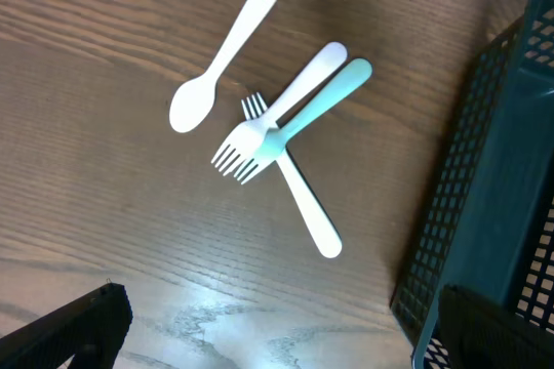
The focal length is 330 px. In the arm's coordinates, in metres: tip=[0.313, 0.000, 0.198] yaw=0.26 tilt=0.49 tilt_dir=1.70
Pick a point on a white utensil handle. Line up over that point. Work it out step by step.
White utensil handle: pixel (324, 235)
Where the gripper would land: (262, 228)
Error right in the picture ≈ 0.056 m
Error up in the picture ≈ -0.007 m
Picture right, in the arm's axes = (cos(yaw), sin(yaw)) = (cos(0.26), sin(0.26)) = (0.966, 0.257)
Picture up, in the arm's axes = (-sin(yaw), cos(yaw)) = (-0.257, 0.966)
Move = error right × picture right + error up × picture up = 0.056 × (0.966, 0.257) + (-0.007) × (-0.257, 0.966) = (0.056, 0.008) m
Goal = tip + move = (0.313, 0.000) + (0.056, 0.008) = (0.369, 0.008) m
Distance to move = √(0.056² + 0.008²) = 0.057 m
Lined up before the move (within 0.02 m)? 0.057 ≥ 0.02, so no
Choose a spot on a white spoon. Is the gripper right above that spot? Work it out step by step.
White spoon: pixel (192, 103)
Where the gripper would land: (262, 228)
Error right in the picture ≈ -0.064 m
Error up in the picture ≈ 0.111 m
Picture right, in the arm's axes = (cos(yaw), sin(yaw)) = (cos(0.26), sin(0.26)) = (0.966, 0.257)
Picture up, in the arm's axes = (-sin(yaw), cos(yaw)) = (-0.257, 0.966)
Move = error right × picture right + error up × picture up = -0.064 × (0.966, 0.257) + 0.111 × (-0.257, 0.966) = (-0.090, 0.091) m
Goal = tip + move = (0.313, 0.000) + (-0.090, 0.091) = (0.223, 0.091) m
Distance to move = √((-0.090)² + 0.091²) = 0.128 m
Lined up (within 0.02 m)? 0.128 ≥ 0.02, so no
